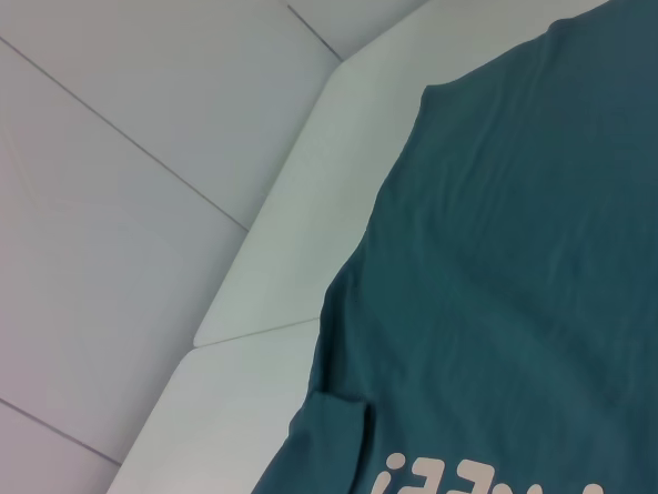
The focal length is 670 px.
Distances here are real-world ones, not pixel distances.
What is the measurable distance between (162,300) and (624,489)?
2.424ft

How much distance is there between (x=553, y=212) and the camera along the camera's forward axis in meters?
0.50

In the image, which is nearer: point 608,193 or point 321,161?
point 608,193

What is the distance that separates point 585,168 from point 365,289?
233 mm

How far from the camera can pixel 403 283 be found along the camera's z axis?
60.1 centimetres

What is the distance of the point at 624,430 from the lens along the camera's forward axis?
0.35 metres

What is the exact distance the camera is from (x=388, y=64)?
1.02 m

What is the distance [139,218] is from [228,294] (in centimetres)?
16.9

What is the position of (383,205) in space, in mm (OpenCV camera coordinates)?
(58, -44, 720)

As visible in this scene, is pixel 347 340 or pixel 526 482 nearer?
pixel 526 482

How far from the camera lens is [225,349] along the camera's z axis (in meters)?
0.82

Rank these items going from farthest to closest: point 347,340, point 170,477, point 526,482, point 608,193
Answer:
point 170,477 > point 347,340 > point 608,193 > point 526,482

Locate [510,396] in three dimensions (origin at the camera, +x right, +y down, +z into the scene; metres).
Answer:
(0.114, 0.094, 0.423)

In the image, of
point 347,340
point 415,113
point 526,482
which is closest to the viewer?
point 526,482

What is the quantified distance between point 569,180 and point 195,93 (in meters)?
0.69

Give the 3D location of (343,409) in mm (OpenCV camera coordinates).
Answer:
(12, 129, 535)

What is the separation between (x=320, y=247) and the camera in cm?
79.7

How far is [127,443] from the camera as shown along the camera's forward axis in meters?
0.91

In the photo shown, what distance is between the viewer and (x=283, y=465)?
0.54 metres

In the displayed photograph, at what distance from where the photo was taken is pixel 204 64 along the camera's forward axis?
3.496ft

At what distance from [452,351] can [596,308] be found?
115mm

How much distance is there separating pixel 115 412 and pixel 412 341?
52.6 cm

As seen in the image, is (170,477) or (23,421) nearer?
(170,477)
